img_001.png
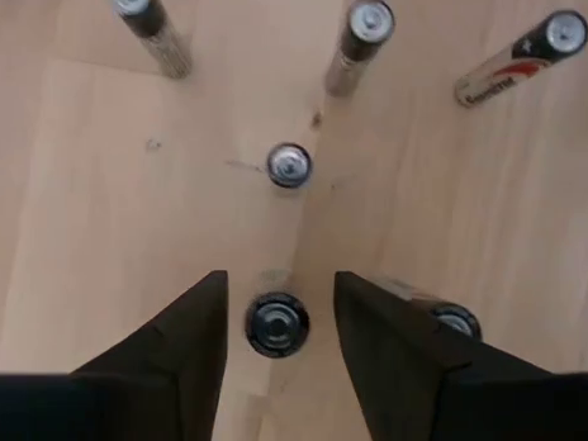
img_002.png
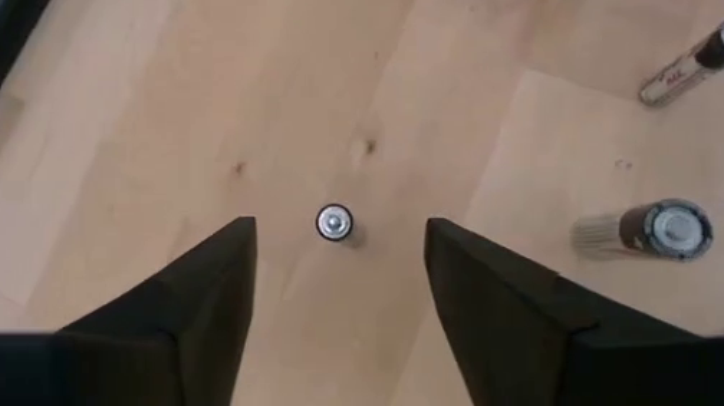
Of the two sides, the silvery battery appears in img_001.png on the left.
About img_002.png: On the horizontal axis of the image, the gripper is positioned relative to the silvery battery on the left.
